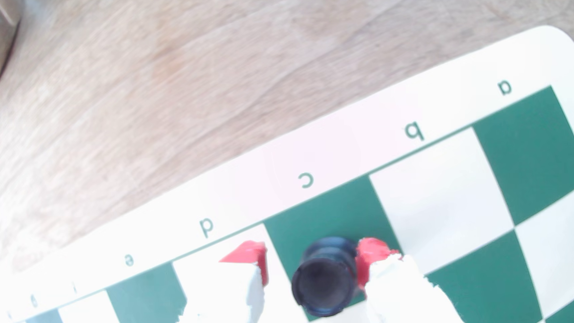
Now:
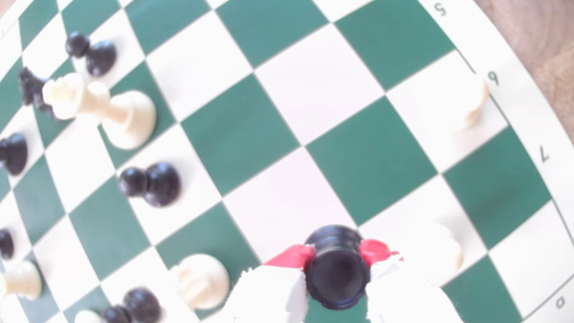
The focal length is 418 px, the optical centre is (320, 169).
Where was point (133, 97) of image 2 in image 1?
out of view
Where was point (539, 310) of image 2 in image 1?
out of view
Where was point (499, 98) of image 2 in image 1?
out of view
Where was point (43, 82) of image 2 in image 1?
out of view
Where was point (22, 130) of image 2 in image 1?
out of view
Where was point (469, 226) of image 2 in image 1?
out of view
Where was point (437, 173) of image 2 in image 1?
out of view
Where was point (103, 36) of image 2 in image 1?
out of view
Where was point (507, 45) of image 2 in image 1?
out of view
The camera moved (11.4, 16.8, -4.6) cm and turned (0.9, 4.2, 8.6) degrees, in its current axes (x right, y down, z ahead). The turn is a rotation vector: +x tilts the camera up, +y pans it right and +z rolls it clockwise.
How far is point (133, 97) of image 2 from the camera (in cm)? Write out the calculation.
Same point in image 1: out of view, so can't triangulate
Depth by eye ≈ 15.1 cm
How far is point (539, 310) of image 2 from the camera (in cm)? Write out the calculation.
Same point in image 1: out of view, so can't triangulate
Depth by eye ≈ 14.1 cm
